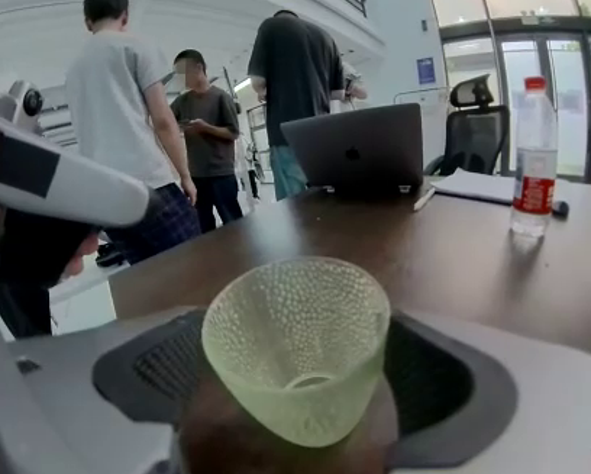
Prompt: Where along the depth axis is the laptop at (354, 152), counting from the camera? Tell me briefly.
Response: 1.5 ft.

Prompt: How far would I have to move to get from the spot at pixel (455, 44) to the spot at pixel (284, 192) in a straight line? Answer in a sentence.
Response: I'd say 13.2 ft.

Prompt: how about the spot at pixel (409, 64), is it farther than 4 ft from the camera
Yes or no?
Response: yes

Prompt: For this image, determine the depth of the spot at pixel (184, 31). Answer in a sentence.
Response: It's 5.7 ft away.

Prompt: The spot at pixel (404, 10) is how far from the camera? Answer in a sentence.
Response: It's 7.2 ft away.

